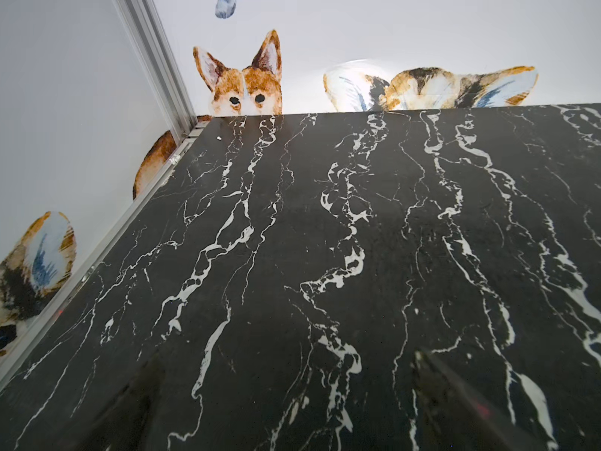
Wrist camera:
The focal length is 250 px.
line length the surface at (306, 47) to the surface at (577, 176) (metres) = 0.35
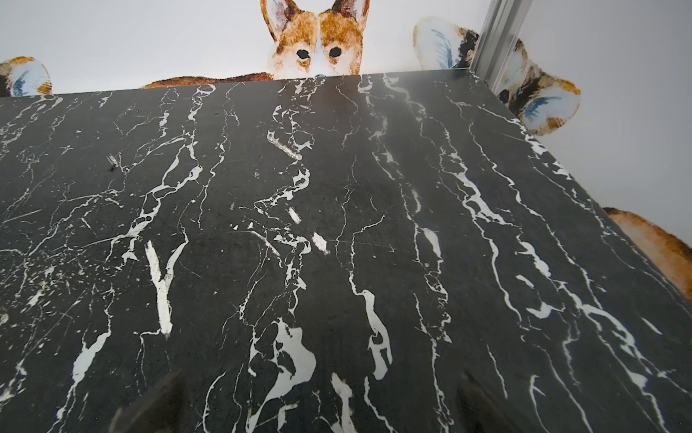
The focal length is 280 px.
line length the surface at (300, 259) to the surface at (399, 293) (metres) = 0.07
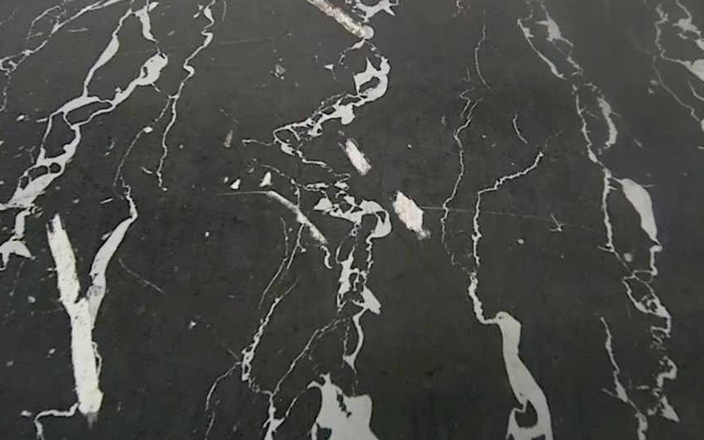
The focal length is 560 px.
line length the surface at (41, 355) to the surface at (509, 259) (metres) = 0.16
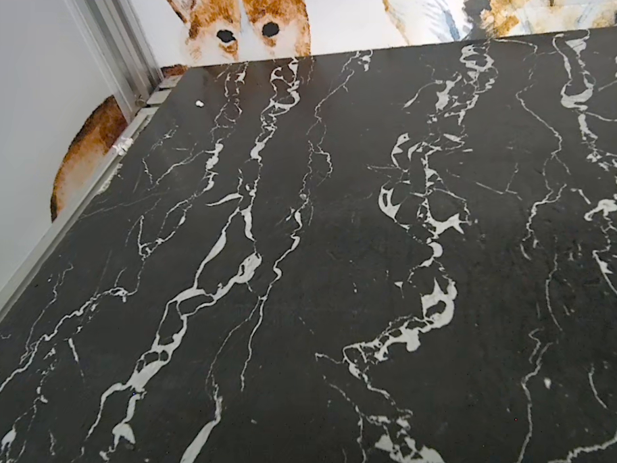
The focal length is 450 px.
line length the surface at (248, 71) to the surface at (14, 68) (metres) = 0.18
